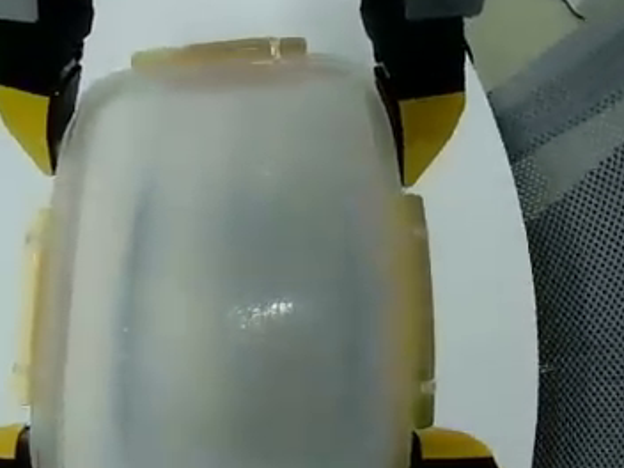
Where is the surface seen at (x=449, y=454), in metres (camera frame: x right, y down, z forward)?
(0.041, 0.058, 0.086)

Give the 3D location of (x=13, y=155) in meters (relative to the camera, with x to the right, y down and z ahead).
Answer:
(-0.181, -0.054, 0.175)

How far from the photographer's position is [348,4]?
22.9cm

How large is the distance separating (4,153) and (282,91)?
17.9 cm

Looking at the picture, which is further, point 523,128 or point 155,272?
point 523,128

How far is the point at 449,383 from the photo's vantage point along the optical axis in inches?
6.15

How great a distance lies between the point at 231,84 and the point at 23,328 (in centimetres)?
16.1

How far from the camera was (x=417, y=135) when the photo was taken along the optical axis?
0.365 ft

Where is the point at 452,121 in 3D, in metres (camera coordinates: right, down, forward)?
(0.044, -0.034, 0.106)

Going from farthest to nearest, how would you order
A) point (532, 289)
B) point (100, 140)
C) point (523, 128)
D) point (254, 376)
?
1. point (523, 128)
2. point (532, 289)
3. point (100, 140)
4. point (254, 376)

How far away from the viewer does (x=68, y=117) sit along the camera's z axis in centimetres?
10.3

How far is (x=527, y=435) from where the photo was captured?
0.489 feet

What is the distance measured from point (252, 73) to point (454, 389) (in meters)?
0.17

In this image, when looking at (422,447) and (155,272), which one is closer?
(422,447)

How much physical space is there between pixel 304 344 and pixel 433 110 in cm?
8.9

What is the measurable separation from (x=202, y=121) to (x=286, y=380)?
0.11 meters

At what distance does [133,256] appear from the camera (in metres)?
0.14

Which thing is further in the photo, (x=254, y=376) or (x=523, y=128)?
(x=523, y=128)

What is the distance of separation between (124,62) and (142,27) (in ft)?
0.12

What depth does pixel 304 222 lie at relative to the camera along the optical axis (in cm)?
14.7

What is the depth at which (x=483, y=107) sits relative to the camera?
0.21 meters

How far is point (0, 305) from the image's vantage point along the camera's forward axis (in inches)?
5.78

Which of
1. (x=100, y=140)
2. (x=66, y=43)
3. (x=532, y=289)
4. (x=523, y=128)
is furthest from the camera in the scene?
(x=523, y=128)
